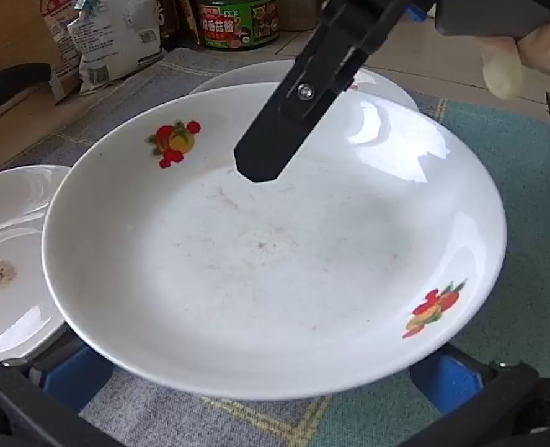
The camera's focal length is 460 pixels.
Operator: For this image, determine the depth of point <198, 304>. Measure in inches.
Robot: around 6.5 inches
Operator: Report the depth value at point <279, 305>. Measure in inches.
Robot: around 6.5 inches
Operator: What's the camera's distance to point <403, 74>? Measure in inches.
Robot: around 17.2 inches
